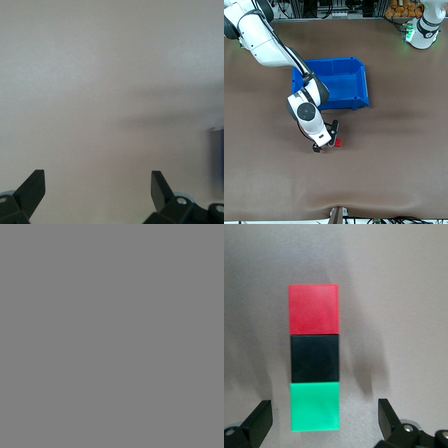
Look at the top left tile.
Prompt: Checking: how far is the table at (98, 179) from the point at (10, 31) in millimeters? Digits only.
Response: 560

Prompt: Under 300 mm from the camera, the table at (98, 179)? Write 1 for yes and 0 for no.
Response: 0

Prompt: Compute the depth of the point at (10, 31) in camera coordinates. (in millimeters) Digits only.
Response: 548

Prompt: depth of the point at (200, 129)
(in millimeters) Digits only.
Response: 601

